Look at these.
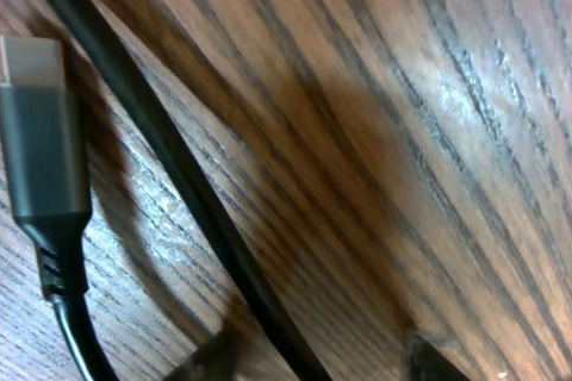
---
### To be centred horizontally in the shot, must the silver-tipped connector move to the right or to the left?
right

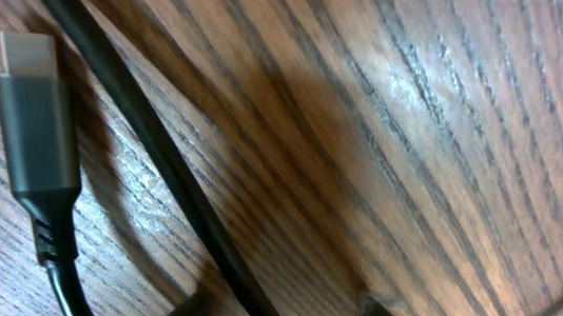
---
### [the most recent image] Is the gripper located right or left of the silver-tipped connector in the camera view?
right

